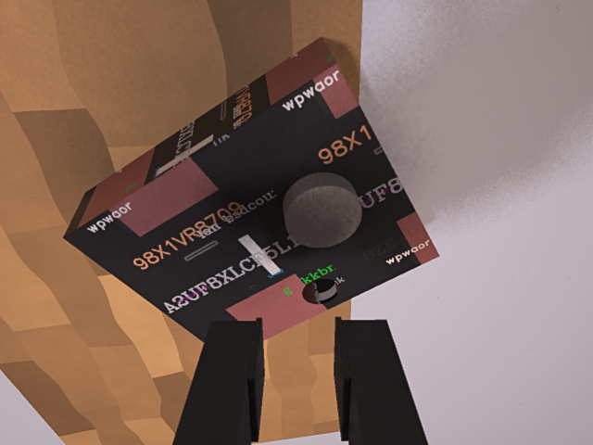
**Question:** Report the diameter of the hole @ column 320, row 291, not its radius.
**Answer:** 1.8 cm

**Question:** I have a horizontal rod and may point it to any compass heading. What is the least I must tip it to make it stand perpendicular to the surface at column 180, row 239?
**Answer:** 90 degrees

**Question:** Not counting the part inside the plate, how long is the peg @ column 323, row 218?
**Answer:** 0.9 cm

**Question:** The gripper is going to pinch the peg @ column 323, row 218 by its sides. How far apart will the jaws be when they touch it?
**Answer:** 2.9 cm

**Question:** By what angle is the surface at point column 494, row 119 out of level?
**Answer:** 0 degrees

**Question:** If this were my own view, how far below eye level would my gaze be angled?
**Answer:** 51 degrees

